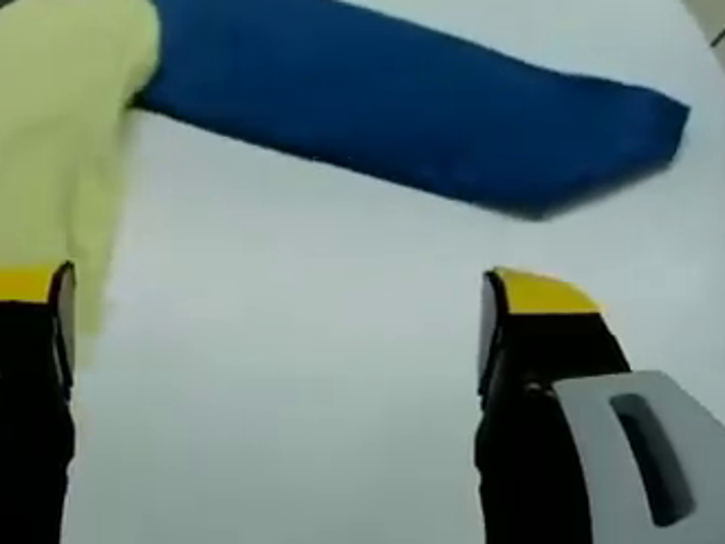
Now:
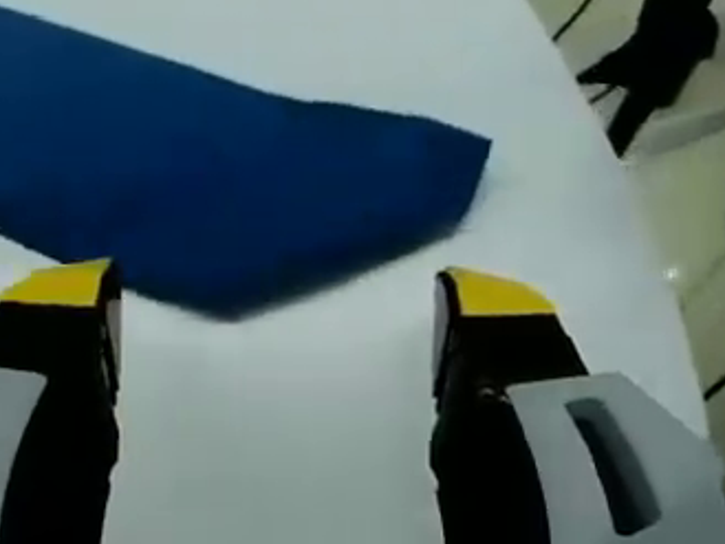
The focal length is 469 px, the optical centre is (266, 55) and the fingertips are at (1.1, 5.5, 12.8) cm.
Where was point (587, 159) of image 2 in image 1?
out of view
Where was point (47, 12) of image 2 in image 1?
out of view
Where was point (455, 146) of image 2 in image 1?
[662, 114]
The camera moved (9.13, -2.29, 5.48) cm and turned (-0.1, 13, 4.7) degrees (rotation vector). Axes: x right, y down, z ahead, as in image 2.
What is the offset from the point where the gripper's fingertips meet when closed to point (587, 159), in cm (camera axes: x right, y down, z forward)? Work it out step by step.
Same point in image 1: out of view, so can't triangulate
Depth by eye ≈ 16.0 cm
Right of the camera ≈ 13.4 cm
Down from the camera ≈ 4.4 cm
Offset = (right, down, depth) - fingertips = (13.4, 4.4, 16.0) - (1.1, 5.5, 12.8) = (12.3, -1.1, 3.2) cm
Between the fingers? no
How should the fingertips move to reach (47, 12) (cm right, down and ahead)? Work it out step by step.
Same point in image 1: out of view, so can't triangulate
Depth by eye ≈ 29.5 cm
Right of the camera ≈ -15.0 cm
Down from the camera ≈ -3.0 cm
Offset = (right, down, depth) - fingertips = (-15.0, -3.0, 29.5) - (1.1, 5.5, 12.8) = (-16.1, -8.5, 16.7) cm
Between the fingers? no
